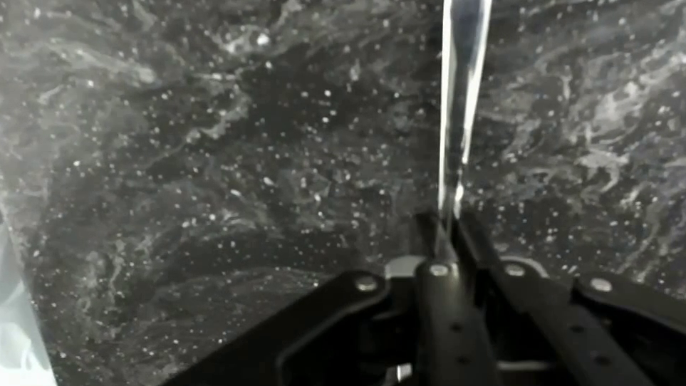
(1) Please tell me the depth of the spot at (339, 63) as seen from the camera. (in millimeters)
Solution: 153 mm.
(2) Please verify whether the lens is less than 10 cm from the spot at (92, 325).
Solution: No.
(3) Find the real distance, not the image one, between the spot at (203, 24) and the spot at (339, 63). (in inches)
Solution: 1.6 in.
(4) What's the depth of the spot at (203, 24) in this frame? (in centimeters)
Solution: 15.1 cm.
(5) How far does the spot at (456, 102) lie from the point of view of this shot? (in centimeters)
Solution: 15.4 cm.
